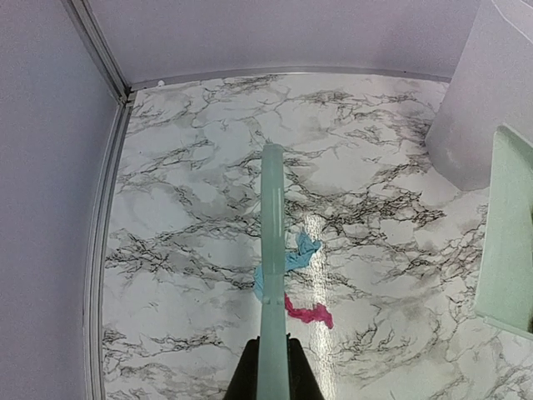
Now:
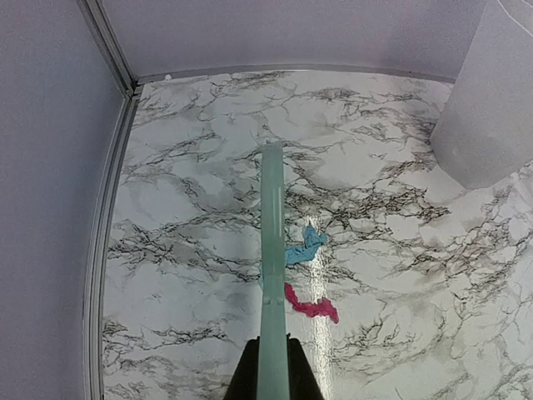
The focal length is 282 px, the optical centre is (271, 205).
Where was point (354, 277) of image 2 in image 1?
[348, 282]
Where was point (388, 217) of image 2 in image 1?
[382, 222]
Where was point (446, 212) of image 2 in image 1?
[441, 215]
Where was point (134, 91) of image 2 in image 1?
[128, 97]
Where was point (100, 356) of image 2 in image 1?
[100, 363]
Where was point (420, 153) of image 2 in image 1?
[414, 156]
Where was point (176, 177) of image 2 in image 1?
[171, 185]
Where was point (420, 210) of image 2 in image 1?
[414, 214]
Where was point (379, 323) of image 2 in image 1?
[373, 328]
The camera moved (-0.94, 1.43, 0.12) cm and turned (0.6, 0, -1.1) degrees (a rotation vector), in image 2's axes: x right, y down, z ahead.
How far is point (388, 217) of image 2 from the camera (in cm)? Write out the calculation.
Match in image 1: (382, 222)
Lens distortion: too large to triangulate
Depth: about 39.8 cm
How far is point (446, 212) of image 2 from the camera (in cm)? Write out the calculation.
Match in image 1: (441, 215)
Lens distortion: too large to triangulate
Depth: about 40.1 cm
